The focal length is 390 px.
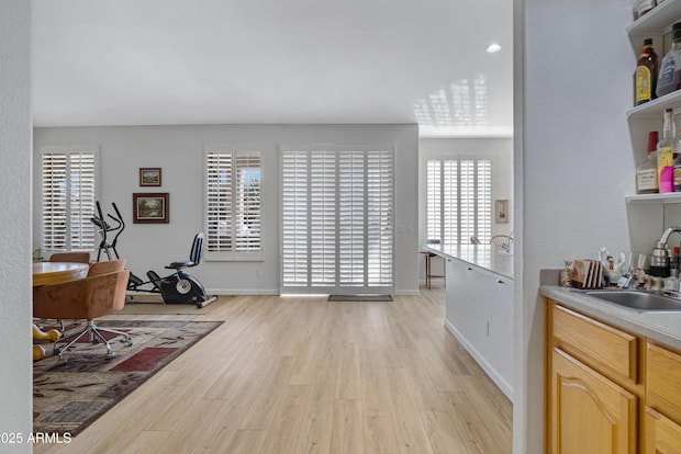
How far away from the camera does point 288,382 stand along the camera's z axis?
2.94 meters

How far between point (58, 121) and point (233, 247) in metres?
3.41

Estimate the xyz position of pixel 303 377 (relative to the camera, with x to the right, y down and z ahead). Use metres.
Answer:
(-0.28, 1.17, 3.01)

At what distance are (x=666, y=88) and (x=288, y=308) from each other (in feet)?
15.4

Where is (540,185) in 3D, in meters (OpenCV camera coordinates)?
(0.92, -0.19, 1.76)

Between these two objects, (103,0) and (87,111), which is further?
(87,111)

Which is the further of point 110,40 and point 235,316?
point 235,316

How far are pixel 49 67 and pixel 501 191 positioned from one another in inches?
283

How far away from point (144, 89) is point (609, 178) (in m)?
4.90

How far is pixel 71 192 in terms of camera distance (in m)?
6.53

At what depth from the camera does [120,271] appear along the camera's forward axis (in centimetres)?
361

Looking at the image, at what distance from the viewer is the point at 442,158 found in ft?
24.8

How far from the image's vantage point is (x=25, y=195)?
1015 mm

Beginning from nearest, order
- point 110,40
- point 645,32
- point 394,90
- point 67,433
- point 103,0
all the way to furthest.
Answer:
point 645,32 < point 67,433 < point 103,0 < point 110,40 < point 394,90

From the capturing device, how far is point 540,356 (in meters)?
1.77

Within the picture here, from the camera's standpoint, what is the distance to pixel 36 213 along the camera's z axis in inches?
260

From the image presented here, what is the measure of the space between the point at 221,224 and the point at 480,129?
476 centimetres

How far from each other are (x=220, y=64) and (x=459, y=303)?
3.42 metres

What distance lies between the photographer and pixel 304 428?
2280 mm

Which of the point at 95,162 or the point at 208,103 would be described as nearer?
the point at 208,103

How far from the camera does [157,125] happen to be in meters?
6.46

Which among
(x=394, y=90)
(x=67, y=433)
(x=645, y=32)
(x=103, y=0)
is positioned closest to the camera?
(x=645, y=32)

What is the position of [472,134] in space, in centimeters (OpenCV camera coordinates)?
(247, -173, 722)
